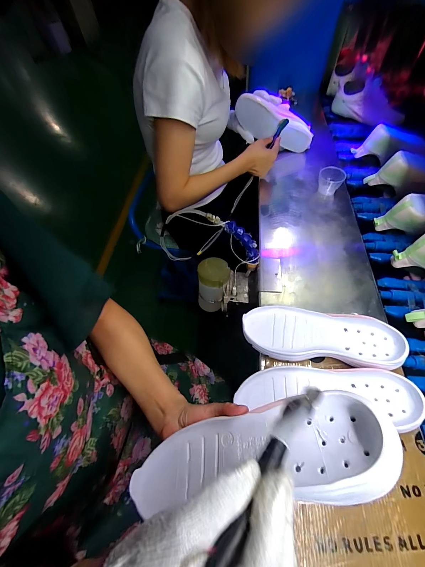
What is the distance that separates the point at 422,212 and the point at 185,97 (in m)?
0.555

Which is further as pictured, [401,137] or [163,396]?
[401,137]

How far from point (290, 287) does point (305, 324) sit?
0.088 metres

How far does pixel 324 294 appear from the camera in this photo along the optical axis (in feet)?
1.584

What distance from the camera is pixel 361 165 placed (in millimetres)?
757

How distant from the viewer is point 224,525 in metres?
0.152

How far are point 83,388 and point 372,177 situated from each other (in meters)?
0.812

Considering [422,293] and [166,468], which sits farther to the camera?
[422,293]

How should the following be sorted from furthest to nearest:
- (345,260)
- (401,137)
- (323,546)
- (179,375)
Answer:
1. (401,137)
2. (345,260)
3. (179,375)
4. (323,546)

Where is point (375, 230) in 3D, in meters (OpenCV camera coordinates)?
(0.412, -0.134, 0.607)

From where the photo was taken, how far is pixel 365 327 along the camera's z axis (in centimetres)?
41.1

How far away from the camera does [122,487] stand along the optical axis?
375 mm

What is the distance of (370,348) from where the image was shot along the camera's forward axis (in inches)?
15.70

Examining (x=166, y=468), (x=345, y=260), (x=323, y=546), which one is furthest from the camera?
(x=345, y=260)

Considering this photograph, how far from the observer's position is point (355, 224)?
22.55 inches

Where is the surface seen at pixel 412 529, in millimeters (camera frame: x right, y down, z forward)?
(252, 309, 303)

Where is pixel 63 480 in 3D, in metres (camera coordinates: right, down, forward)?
(-0.158, 0.208, 0.254)

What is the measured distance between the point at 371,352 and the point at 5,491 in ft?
1.552

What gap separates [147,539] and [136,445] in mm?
235

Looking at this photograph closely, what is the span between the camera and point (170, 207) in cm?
60.8

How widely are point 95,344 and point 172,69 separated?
48.6cm

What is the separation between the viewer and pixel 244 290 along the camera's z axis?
55.8 centimetres

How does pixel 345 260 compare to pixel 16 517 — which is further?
pixel 345 260
